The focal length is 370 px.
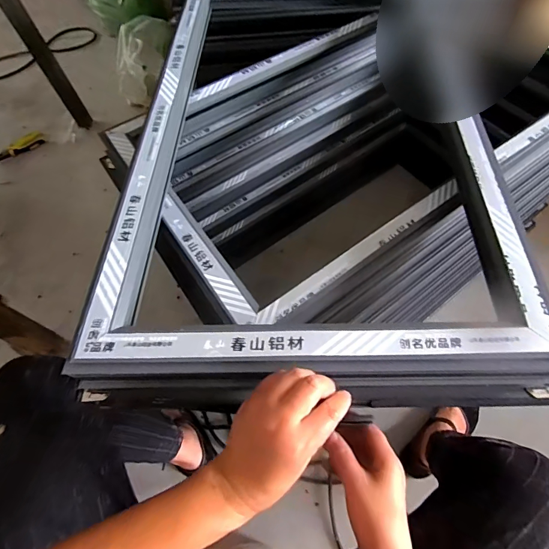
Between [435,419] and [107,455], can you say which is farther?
[435,419]

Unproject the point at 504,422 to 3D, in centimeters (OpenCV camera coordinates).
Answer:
(52.6, 33.4, 83.8)

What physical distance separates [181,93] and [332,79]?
422 mm

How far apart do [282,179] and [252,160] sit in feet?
0.442

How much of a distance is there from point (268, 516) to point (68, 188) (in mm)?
1209

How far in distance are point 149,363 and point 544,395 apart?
0.422 m

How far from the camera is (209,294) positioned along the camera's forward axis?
1.632 ft

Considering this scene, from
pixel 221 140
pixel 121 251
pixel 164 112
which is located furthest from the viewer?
pixel 221 140

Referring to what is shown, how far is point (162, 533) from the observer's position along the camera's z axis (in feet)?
1.028

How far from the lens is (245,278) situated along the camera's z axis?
1.082 metres

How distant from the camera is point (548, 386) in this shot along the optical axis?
39.6 centimetres

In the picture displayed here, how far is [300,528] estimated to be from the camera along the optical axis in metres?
0.815

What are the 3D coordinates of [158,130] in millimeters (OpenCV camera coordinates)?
(-166, -210, 536)

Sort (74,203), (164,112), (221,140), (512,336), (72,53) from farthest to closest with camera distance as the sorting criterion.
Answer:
1. (72,53)
2. (74,203)
3. (221,140)
4. (164,112)
5. (512,336)

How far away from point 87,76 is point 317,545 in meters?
1.900

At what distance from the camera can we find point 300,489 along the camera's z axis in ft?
2.811

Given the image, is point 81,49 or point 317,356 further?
point 81,49

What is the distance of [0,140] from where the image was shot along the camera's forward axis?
1429 mm

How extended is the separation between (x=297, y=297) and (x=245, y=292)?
69 millimetres

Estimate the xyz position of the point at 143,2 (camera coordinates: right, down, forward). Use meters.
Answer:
(-0.545, -1.141, 1.507)

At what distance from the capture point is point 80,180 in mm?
1364

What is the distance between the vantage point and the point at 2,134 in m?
1.453
